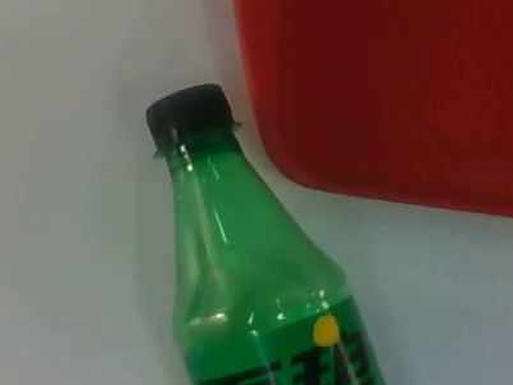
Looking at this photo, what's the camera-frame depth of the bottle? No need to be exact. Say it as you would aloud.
Two hundred thirty-seven millimetres
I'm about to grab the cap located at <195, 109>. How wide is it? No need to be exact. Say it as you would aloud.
Fifteen millimetres
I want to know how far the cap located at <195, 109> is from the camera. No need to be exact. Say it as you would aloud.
Two hundred fifty-four millimetres
